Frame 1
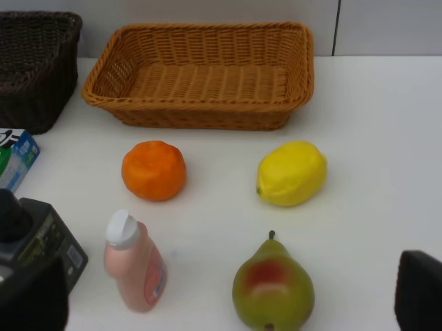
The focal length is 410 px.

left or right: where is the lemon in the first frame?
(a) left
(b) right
b
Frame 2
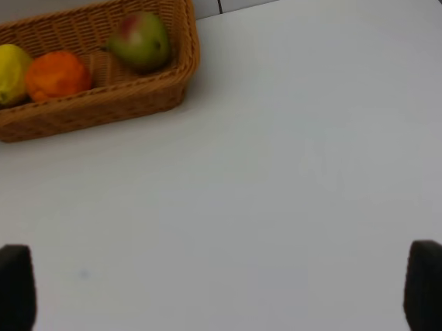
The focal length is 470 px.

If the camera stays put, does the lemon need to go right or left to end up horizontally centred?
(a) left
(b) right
b
